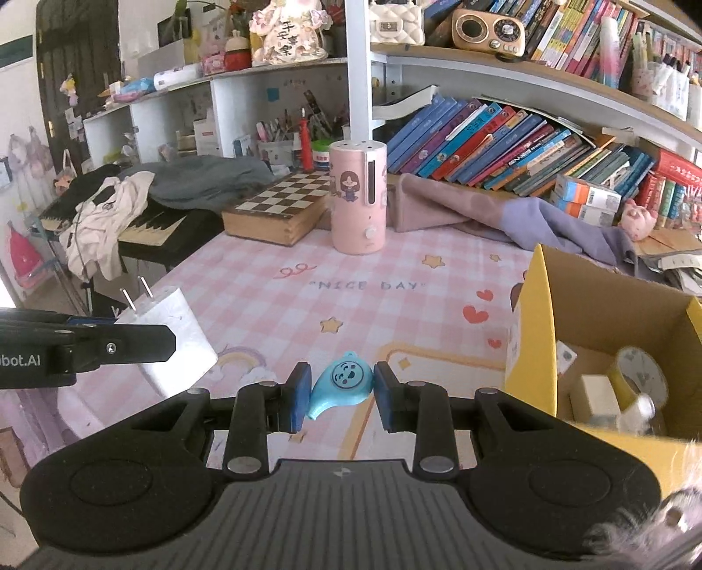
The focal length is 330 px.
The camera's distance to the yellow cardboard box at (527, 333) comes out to 10.1 inches.
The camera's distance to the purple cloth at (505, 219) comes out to 19.7 inches.
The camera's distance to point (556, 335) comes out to 13.0 inches.
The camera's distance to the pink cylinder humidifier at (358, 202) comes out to 17.6 inches.
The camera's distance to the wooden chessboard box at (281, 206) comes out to 21.3 inches.
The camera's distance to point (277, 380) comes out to 12.4 inches.
